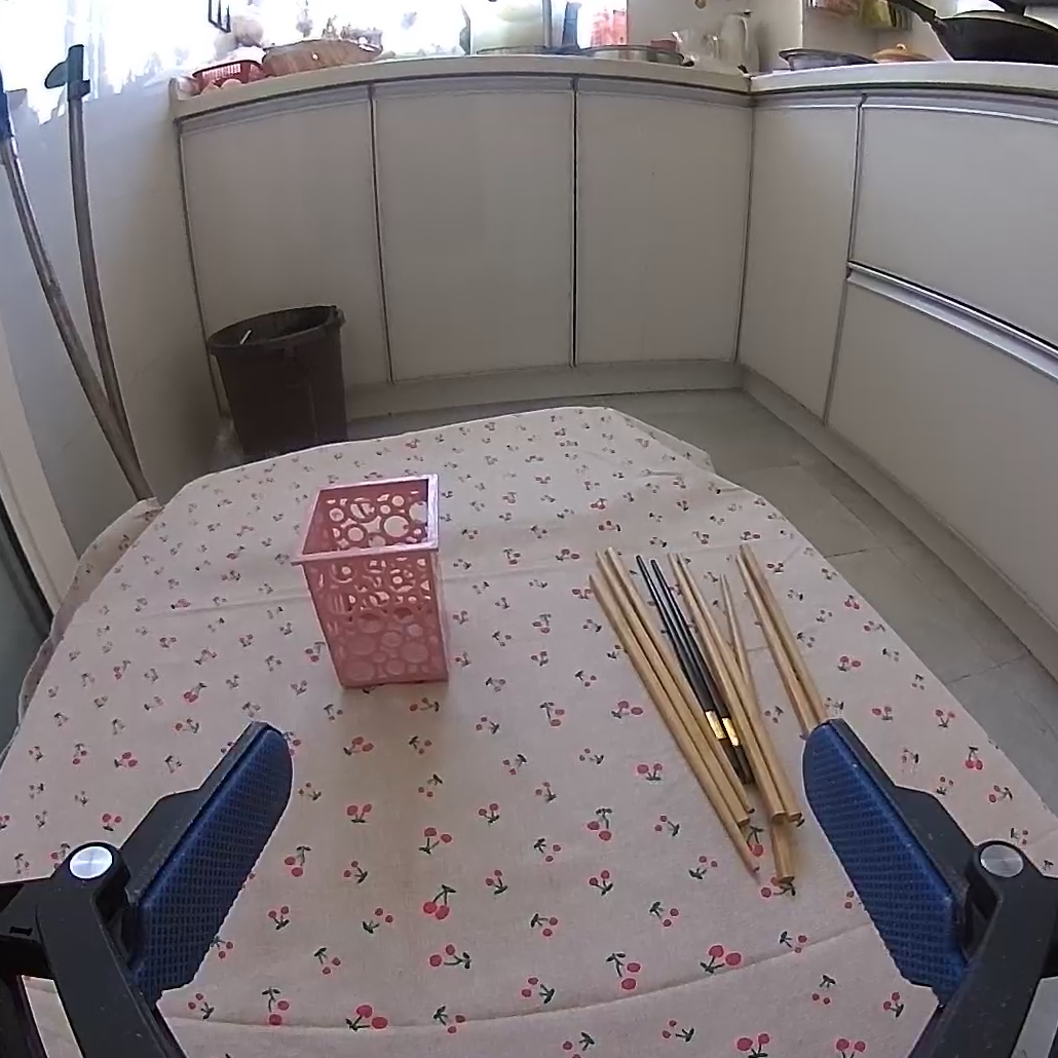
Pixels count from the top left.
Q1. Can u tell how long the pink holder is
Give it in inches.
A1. Roughly 4.8 inches at its longest.

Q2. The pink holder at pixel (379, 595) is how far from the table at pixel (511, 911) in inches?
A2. Around 6.9 inches, point to point.

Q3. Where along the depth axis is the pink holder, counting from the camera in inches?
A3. Roughly 13.0 inches.

